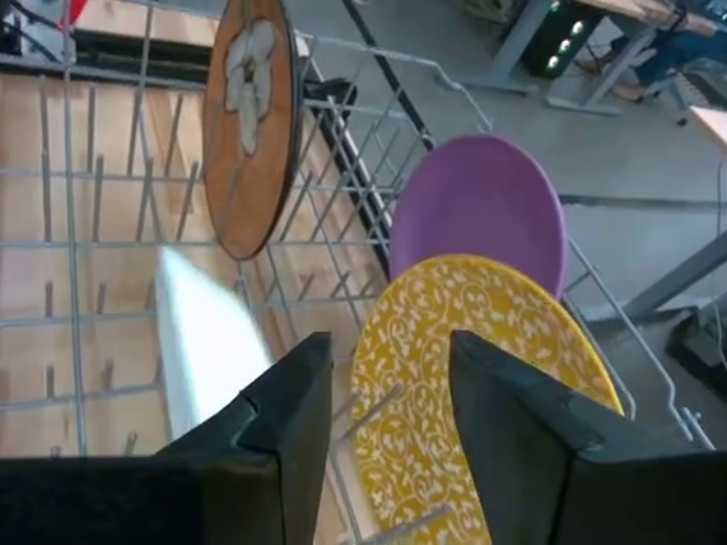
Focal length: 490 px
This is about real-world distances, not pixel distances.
The straight-line distance between point (x=497, y=123) and point (x=74, y=247) is 2.56 m.
From the lens, point (x=383, y=40) is about 2.75 m away.
In the depth comparison of point (x=647, y=34) and point (x=74, y=247), the closer one is point (x=74, y=247).
